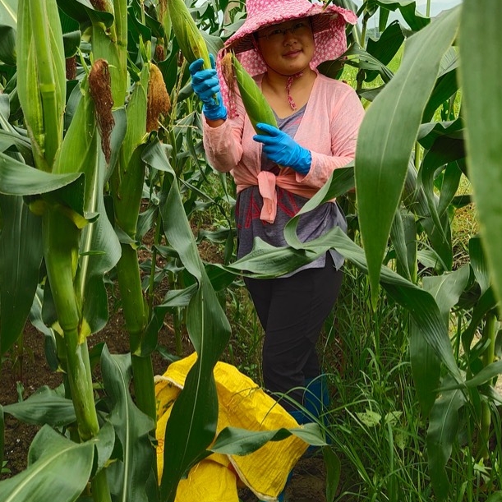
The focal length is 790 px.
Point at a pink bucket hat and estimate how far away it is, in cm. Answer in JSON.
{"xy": [279, 11], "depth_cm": 190.6}
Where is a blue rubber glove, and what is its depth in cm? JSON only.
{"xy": [207, 89], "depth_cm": 177.5}
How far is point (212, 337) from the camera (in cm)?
138.4
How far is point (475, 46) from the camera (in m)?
0.66
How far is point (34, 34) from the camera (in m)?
1.05
